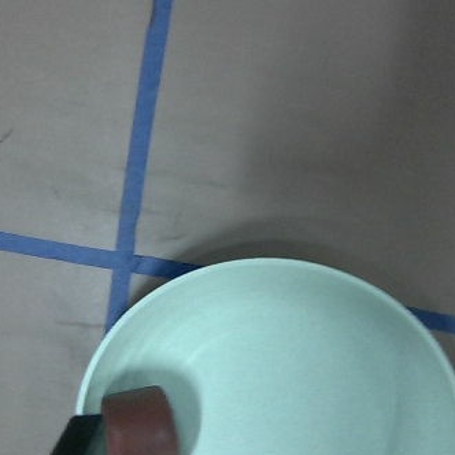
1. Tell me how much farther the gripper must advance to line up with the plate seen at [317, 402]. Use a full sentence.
The fingertips would come level with the plate seen at [317, 402] after a forward move of 17.3 centimeters.
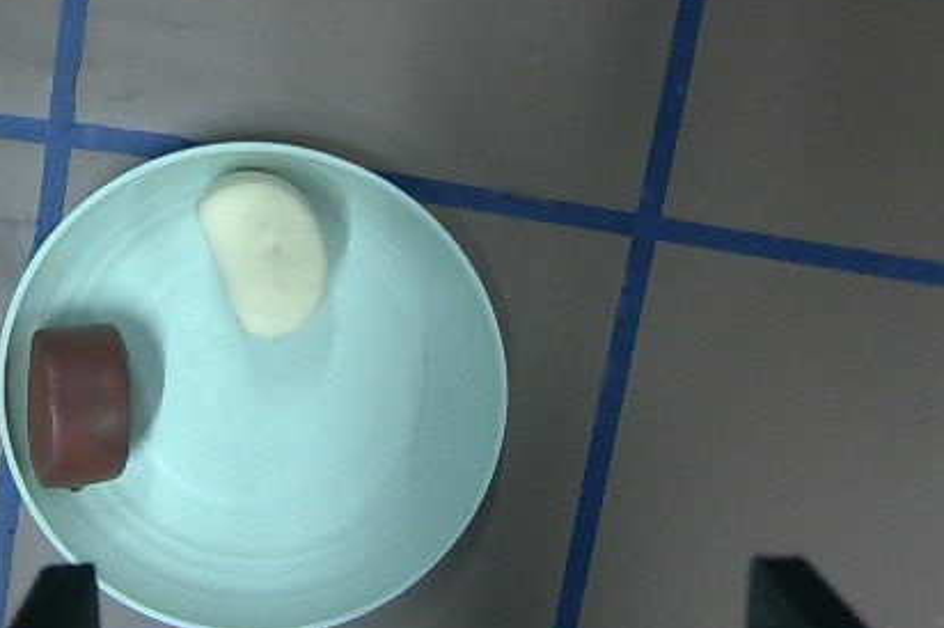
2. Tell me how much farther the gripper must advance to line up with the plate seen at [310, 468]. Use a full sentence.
The fingertips would come level with the plate seen at [310, 468] after a forward move of 27.4 centimeters.
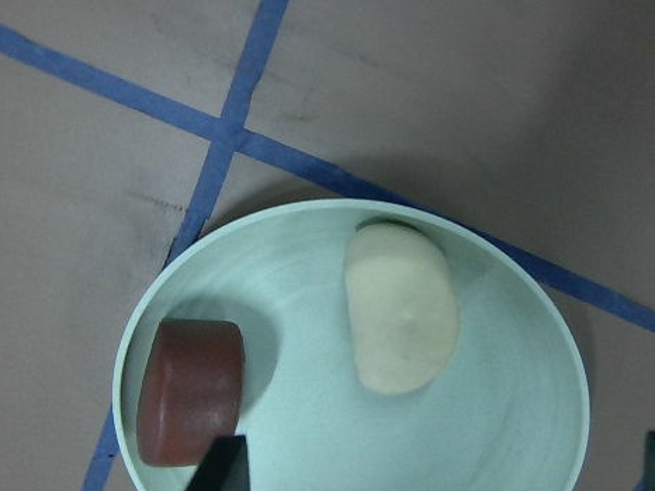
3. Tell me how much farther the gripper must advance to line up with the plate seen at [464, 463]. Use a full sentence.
The fingertips would come level with the plate seen at [464, 463] after a forward move of 13.4 centimeters.
